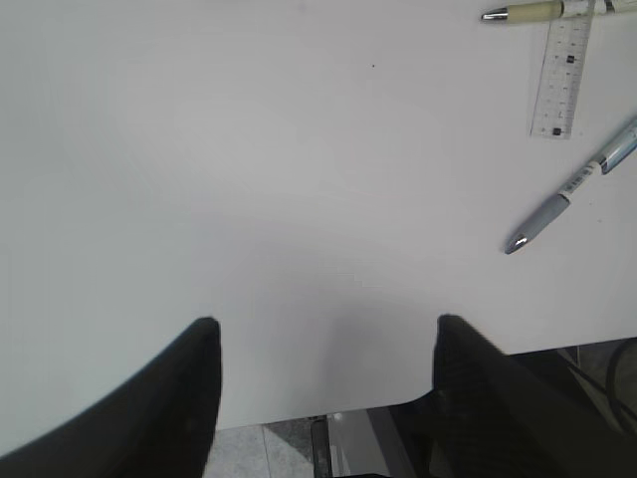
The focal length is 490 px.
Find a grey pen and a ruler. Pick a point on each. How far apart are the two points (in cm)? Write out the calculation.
Grey pen: pixel (615, 151), depth ≈ 35.0 cm
Ruler: pixel (567, 42), depth ≈ 35.1 cm
Gap in the image plane ≈ 8.5 cm
Depth gap = 35.1 - 35.0 = 0.1 cm
Straight-line distance = sqrt(gap in the image plane^2 + depth gap^2) = sqrt(8.5^2 + 0.1^2) = 8.5 cm
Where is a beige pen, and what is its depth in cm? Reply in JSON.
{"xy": [508, 17], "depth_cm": 34.2}
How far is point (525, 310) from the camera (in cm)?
35.9
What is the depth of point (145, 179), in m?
0.34
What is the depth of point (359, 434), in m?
0.81
